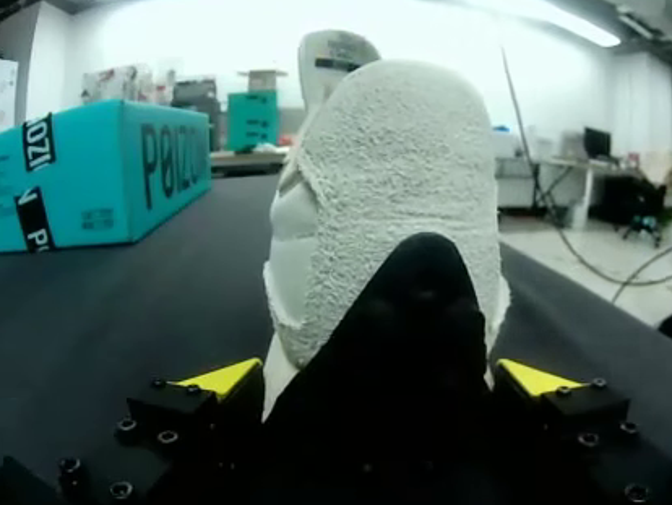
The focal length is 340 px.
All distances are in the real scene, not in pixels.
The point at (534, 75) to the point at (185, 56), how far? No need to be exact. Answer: 3.7 m
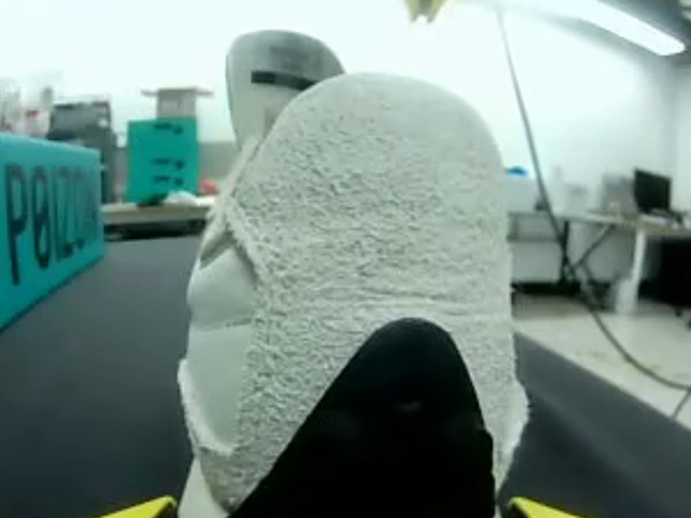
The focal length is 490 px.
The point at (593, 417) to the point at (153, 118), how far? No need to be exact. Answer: 3.1 m
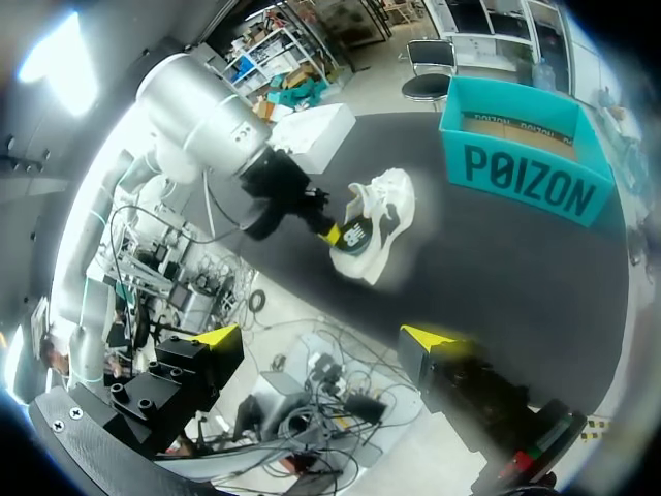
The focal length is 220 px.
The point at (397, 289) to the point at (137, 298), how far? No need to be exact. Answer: 2.2 m
